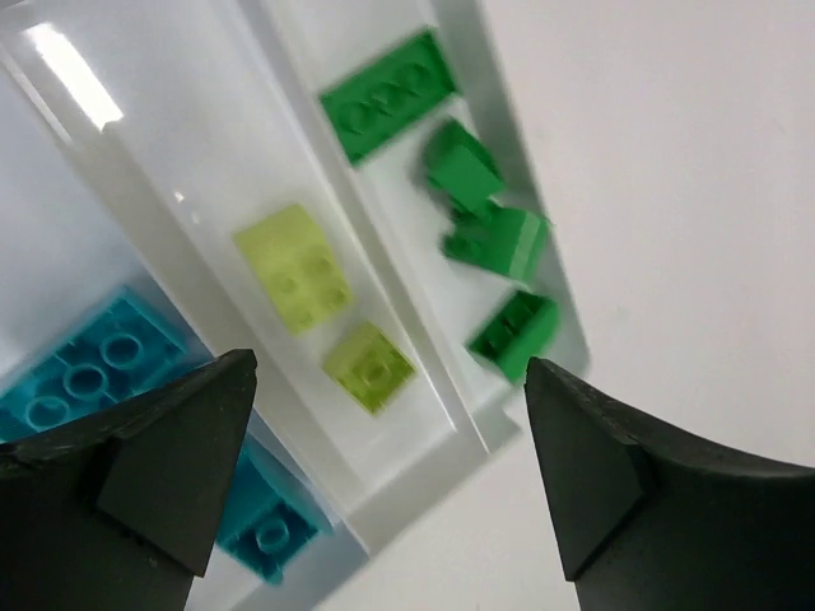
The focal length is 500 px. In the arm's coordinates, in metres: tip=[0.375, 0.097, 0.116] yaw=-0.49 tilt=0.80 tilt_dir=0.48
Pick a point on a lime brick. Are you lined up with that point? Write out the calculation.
Lime brick: at (287, 251)
Where the gripper would land if lowered vertically: (305, 311)
Offset right in the picture ≈ -0.006 m
Offset up in the picture ≈ 0.025 m
Picture right, in the arm's axes = (cos(yaw), sin(yaw)) = (cos(-0.49), sin(-0.49)) = (0.882, -0.471)
Picture up, in the arm's axes = (-sin(yaw), cos(yaw)) = (0.471, 0.882)
Move = offset right × picture right + offset up × picture up = -0.006 × (0.882, -0.471) + 0.025 × (0.471, 0.882) = (0.006, 0.025) m
Goal = tip + move = (0.375, 0.097) + (0.006, 0.025) = (0.381, 0.122) m
Length of the move = √(0.006² + 0.025²) = 0.026 m
Lined up (within 0.02 m)? 0.026 ≥ 0.02, so no
